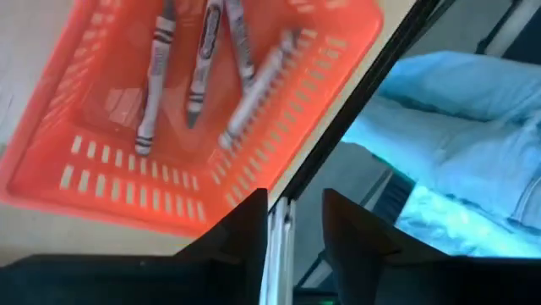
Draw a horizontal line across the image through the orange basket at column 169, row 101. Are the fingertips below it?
yes

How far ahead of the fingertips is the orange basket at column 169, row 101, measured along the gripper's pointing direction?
7.2 cm

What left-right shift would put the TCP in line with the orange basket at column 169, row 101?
7.4 cm left

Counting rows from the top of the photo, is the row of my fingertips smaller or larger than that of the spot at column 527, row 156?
larger

